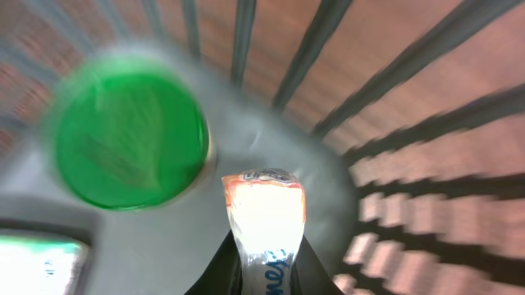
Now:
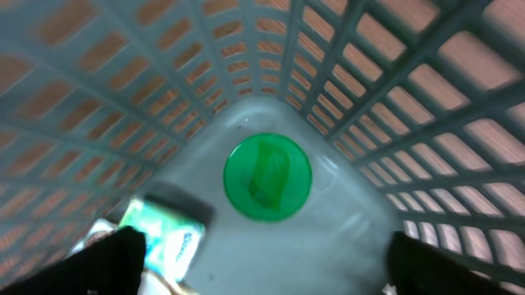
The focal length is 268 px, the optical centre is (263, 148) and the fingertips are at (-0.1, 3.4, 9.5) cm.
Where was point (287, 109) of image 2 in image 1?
[172, 48]
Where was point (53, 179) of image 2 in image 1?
out of view
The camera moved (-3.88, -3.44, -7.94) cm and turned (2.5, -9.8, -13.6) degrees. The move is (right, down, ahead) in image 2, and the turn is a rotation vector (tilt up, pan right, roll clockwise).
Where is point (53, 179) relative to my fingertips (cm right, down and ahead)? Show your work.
Match in image 1: out of view, so can't triangulate
Depth ≈ 17.5 cm
Right of the camera ≈ -13.9 cm
Down from the camera ≈ 2.1 cm
From the fingertips = (right, down, depth) - fingertips = (-13.9, 2.1, 17.5) - (-0.1, 3.4, 9.5) = (-13.8, -1.3, 8.0) cm
Between the fingers? no
